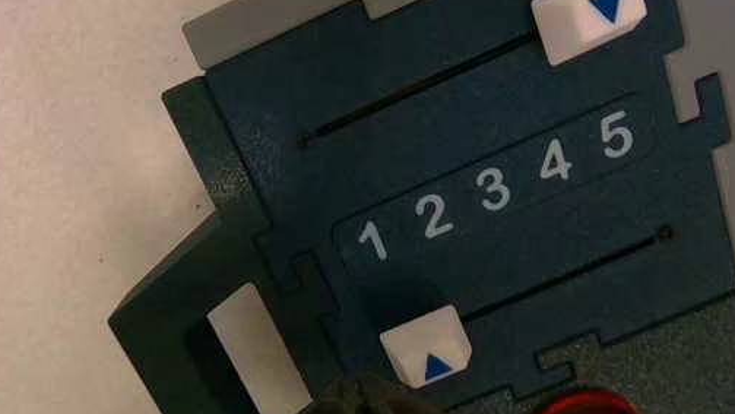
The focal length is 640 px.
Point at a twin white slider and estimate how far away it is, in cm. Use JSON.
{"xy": [588, 12], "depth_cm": 12.0}
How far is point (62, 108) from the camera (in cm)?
21.9
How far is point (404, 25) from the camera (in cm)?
13.3
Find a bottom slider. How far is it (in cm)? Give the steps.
Location: (425, 347)
Edge pixels: (391, 364), (465, 332)
Size in pixels = √((465 − 391)² + (364 − 332)²) = 81 px
Actual size ≈ 1.9 cm
Distance from the camera = focal length × actual size ÷ size in pixels = 640 × 1.9 ÷ 81 = 15.0 cm
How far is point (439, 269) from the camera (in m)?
0.151
